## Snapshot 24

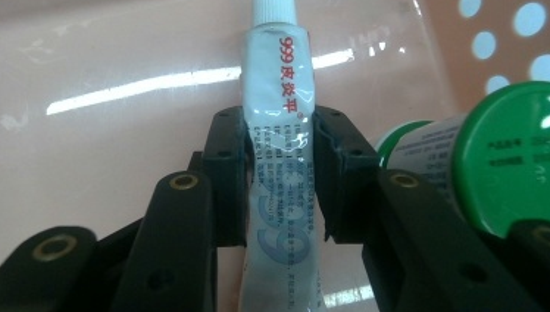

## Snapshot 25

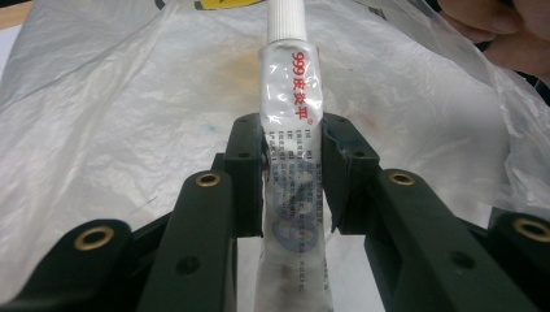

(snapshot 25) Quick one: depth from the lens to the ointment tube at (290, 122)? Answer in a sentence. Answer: Measured from the camera, the ointment tube at (290, 122) is 9.7 cm away.
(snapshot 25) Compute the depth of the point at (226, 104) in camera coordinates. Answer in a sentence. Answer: The z-distance from the camera to the point at (226, 104) is 26.7 cm.
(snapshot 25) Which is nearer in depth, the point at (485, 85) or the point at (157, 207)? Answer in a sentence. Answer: Of the point at (485, 85) and the point at (157, 207), the one in front from the camera's view is the point at (157, 207).
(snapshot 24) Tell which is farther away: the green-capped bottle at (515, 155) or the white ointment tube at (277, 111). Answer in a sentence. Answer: Between the white ointment tube at (277, 111) and the green-capped bottle at (515, 155), the one that lies farther from the camera is the white ointment tube.
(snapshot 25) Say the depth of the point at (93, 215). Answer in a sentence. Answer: The depth of the point at (93, 215) is 18.4 cm.
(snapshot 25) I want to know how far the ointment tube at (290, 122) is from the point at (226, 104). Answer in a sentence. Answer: The direct distance between the ointment tube at (290, 122) and the point at (226, 104) works out to 18.1 cm.
